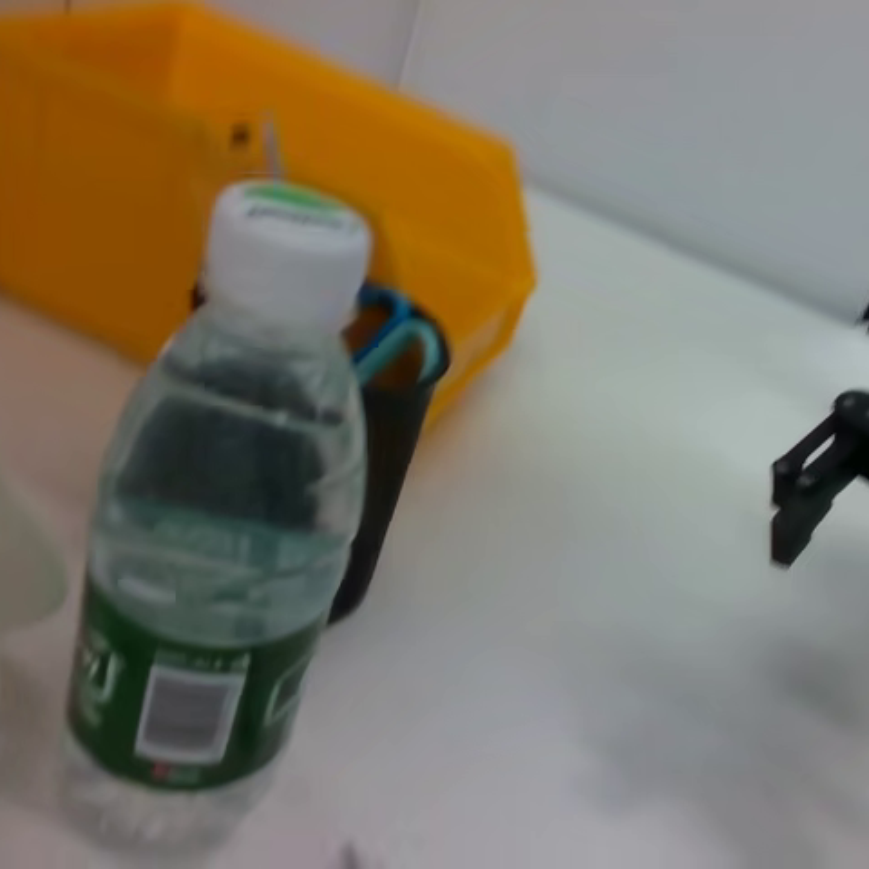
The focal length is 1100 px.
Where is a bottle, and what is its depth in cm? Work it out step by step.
Pixel: (229, 511)
Edges: (100, 482), (346, 561)
Apparent size = sqrt((346 - 100)^2 + (561 - 482)^2) = 258 px
Real size: about 5.8 cm
Distance = focal length * real size / apparent size = 1100 * 5.8 / 258 = 24.7 cm
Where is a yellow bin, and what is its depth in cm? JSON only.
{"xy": [127, 113], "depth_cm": 42.2}
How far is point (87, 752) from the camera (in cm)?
27.8
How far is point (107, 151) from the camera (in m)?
0.435
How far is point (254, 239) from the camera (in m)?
0.218
